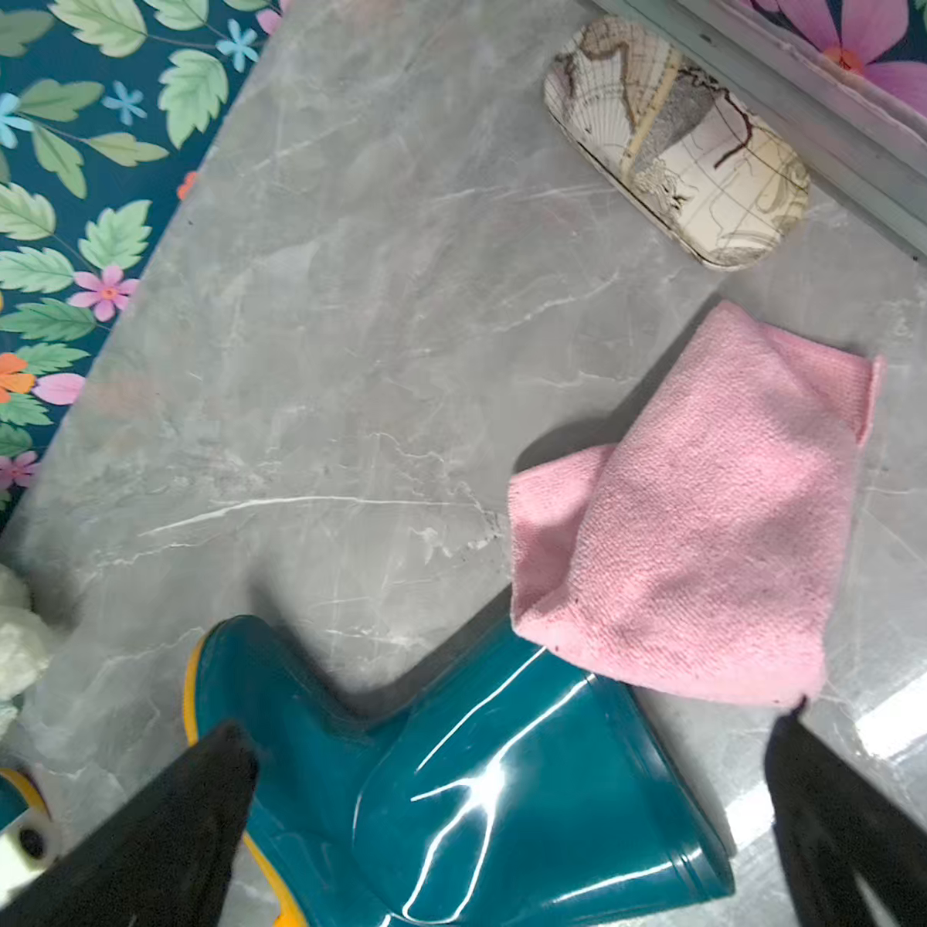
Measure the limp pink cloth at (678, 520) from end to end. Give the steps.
Real span ≈ 18.3 cm
Edges: (647, 686), (719, 306)
Apparent span = √((719 - 647)² + (686 - 306)²) = 387 px
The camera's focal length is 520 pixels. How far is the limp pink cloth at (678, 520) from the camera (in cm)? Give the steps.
Distance = focal length × real span / apparent span = 520 × 18.3 / 387 = 24.6 cm
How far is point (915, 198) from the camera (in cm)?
24.9
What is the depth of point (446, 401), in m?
0.353
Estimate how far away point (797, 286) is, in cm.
26.5
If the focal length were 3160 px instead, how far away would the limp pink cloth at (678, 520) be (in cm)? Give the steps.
Distance = focal length × real span / apparent span = 3160 × 18.3 / 387 = 149.4 cm
